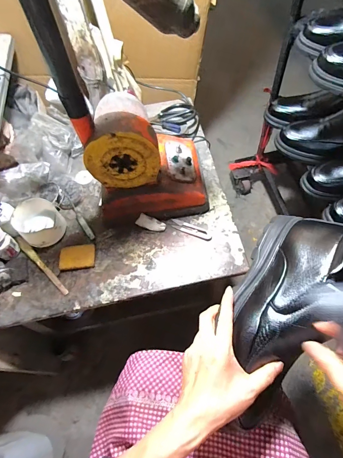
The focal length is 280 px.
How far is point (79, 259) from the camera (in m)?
0.580
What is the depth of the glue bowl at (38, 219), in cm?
59.9
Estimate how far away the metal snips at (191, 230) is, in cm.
61.8
